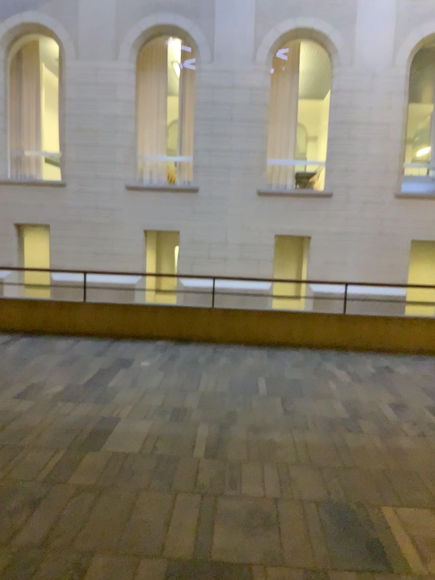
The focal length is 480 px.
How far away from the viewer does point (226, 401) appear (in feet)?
14.4

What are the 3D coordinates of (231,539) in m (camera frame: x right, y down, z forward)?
(0.07, 1.28, 2.43)

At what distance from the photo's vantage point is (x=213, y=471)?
10.2 ft

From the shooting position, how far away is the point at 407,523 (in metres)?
2.63

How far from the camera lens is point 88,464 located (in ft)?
10.2

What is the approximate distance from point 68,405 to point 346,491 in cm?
236

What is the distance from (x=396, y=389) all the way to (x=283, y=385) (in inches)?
44.0

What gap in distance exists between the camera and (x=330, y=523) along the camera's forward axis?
2590 millimetres

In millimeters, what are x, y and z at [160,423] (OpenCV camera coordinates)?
(-438, 1099, 3807)

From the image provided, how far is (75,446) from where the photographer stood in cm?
335

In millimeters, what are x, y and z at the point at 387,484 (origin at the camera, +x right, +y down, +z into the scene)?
(1066, 1256, 3027)

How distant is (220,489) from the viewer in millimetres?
2895

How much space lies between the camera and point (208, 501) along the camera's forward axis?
9.07ft

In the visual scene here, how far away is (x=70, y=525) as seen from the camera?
8.16 ft

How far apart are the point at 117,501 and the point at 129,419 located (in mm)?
1157
